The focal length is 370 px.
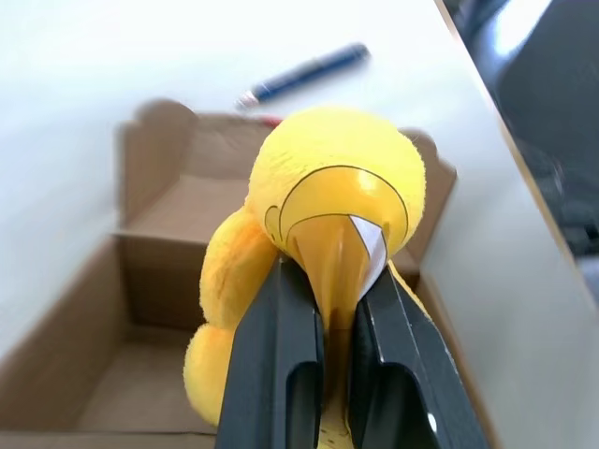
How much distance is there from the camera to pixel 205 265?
4.01 inches

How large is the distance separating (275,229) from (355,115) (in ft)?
0.10

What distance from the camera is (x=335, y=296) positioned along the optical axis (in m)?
0.07

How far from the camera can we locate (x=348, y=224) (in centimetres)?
6.7

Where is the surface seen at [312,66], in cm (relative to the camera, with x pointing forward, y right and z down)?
(36.0, 1.3, -15.6)

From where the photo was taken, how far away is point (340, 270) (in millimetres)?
66

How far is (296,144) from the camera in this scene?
78mm

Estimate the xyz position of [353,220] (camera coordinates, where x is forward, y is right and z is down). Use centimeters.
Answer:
(6.8, 1.0, -0.1)

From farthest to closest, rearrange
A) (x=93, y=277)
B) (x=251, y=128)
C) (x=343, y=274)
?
(x=251, y=128)
(x=93, y=277)
(x=343, y=274)

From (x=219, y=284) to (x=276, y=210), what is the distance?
0.100 ft

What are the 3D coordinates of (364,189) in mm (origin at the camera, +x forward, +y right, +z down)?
(70, 12, -7)

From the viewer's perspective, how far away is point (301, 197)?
72 millimetres

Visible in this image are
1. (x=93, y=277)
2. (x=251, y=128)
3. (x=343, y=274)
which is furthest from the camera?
(x=251, y=128)

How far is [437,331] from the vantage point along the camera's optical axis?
6.4 cm

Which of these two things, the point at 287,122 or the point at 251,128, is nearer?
the point at 287,122

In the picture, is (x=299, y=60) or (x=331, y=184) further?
(x=299, y=60)

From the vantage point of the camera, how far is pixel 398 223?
74mm

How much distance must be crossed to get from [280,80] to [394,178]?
0.989 ft

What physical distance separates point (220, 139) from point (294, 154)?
22.4 centimetres

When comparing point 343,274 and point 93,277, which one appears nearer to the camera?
point 343,274

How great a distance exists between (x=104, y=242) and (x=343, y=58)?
0.968 feet

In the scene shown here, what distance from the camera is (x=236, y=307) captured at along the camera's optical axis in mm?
94

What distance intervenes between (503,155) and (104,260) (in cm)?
30.3
